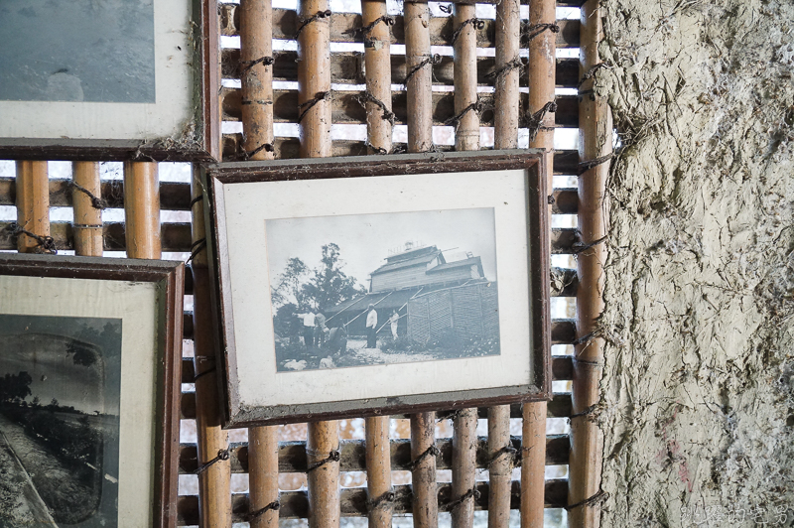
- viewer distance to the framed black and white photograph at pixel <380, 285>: 649 mm
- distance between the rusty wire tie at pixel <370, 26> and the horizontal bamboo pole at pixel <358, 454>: 477 mm
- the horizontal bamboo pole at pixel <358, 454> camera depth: 720 mm
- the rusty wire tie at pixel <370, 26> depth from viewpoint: 658 mm
